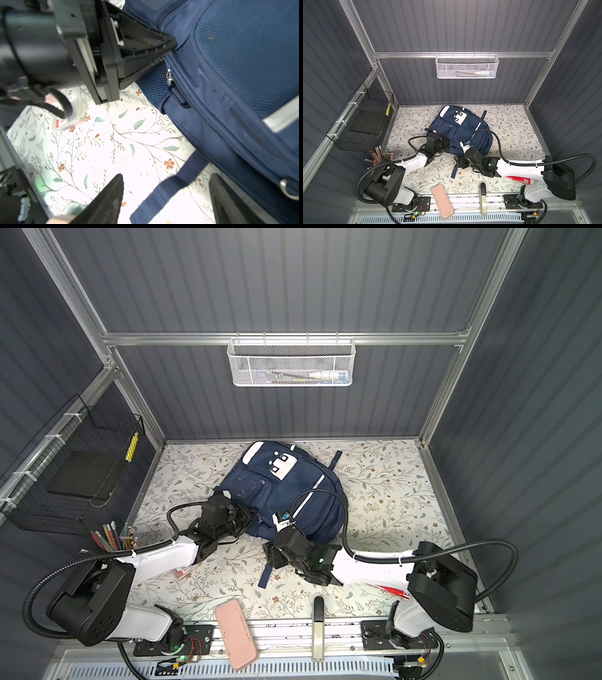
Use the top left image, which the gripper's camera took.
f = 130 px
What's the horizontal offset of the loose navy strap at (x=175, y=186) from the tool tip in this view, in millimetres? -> right 12
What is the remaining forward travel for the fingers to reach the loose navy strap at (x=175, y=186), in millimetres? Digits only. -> 51
